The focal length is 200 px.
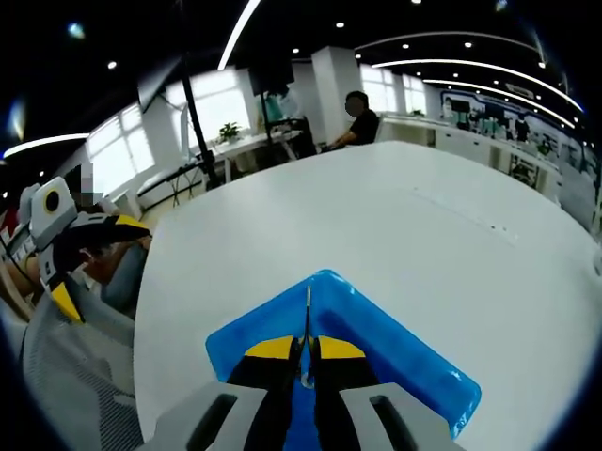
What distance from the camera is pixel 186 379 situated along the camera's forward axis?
143mm

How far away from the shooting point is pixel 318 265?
25.7 cm

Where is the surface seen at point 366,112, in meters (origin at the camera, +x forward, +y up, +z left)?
(1.501, 1.197, -0.584)

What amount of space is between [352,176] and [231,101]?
13.422 feet

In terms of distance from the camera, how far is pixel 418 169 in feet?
1.666

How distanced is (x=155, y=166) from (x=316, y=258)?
434.1 centimetres

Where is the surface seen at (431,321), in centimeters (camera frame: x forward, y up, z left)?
(16.0, -8.2, -13.0)

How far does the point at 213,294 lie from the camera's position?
24.0cm

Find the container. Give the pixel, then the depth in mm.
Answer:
[387, 351], 130 mm

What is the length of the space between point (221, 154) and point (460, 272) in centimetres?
209.2

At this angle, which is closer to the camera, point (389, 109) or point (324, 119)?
point (324, 119)

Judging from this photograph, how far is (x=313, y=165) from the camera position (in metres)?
0.640

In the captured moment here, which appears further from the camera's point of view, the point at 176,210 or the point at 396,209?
the point at 176,210

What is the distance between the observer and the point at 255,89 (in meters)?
1.466

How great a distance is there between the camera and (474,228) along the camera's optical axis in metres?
0.254

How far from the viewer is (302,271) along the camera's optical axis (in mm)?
253

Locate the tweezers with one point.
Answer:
(308,314)

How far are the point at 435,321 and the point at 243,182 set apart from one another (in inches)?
24.97
